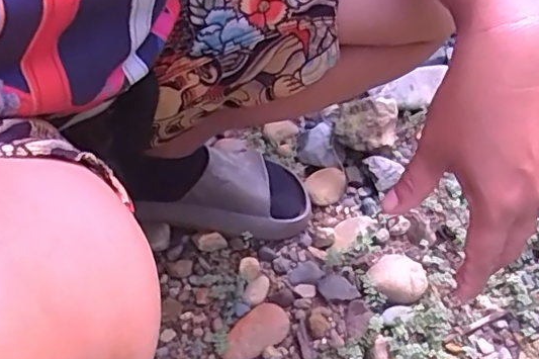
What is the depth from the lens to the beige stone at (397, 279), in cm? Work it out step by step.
Edges: (377, 260), (421, 297)
True span parallel to the image plane ≈ 6.0 cm
Span in the image = sqrt((421 - 377)^2 + (297 - 260)^2) = 57 px
Focal length ≈ 560 px
Depth = focal length * true span / span in the image = 560 * 6.0 / 57 = 58.9 cm
